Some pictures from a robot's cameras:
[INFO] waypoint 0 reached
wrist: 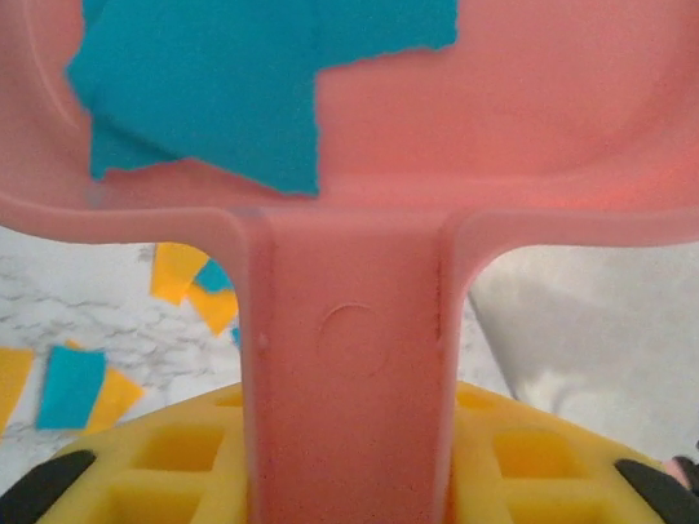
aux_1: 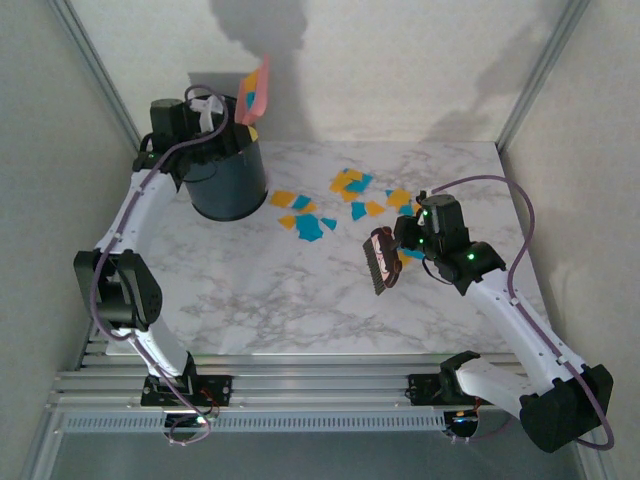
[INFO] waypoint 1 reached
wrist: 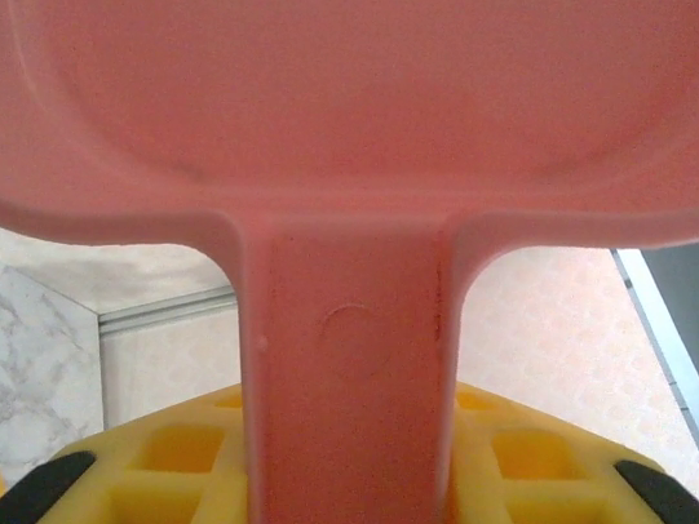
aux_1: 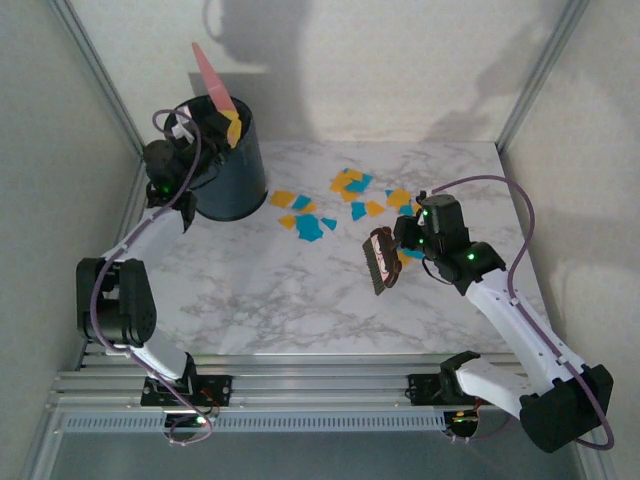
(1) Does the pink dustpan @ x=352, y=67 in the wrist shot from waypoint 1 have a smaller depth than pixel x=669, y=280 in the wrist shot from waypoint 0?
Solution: yes
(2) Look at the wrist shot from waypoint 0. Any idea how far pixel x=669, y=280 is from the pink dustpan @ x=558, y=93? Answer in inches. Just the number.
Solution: 29.3
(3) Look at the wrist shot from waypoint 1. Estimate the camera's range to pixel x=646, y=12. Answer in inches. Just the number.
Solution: 3.3
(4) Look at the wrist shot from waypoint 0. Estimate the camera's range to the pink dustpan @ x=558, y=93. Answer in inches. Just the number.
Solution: 3.4
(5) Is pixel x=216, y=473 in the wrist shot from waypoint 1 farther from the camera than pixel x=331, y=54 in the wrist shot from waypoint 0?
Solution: no
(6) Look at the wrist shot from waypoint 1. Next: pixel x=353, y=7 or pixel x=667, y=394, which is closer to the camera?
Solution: pixel x=353, y=7
